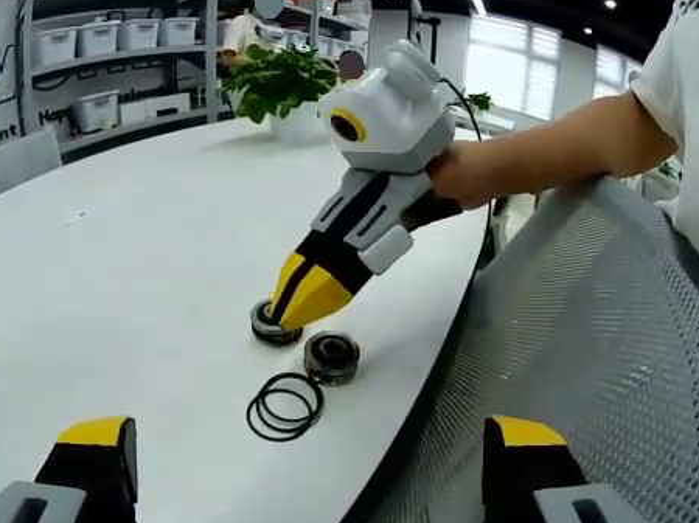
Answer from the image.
Prompt: Need the farther of the potted plant at (277, 81) and the point at (148, 365) from the camera.
Response: The potted plant at (277, 81).

Prompt: The point at (202, 332) further away than the point at (345, 469)? True or false?
Response: True.

Prompt: Find the distance between the point at (53, 272) and the camera. [centimetres]
Response: 30.4 cm.

Prompt: the depth at the point at (302, 404) (centimetres)?
Response: 21.4 cm.

Prompt: depth from camera for the point at (502, 121)
[centimetres]
Response: 399.6 cm.

Prompt: How far would I have to move to get from the potted plant at (277, 81) to the point at (502, 121) in a straight line (centimetres)?
Response: 423.8 cm.

Prompt: Estimate, in the real 3D scene, the distance from the point at (202, 332) to the point at (302, 404). [centimetres]
Response: 11.2 cm.

Prompt: The point at (58, 298) is how far from the camera (centimetres)?
Response: 26.5 cm.

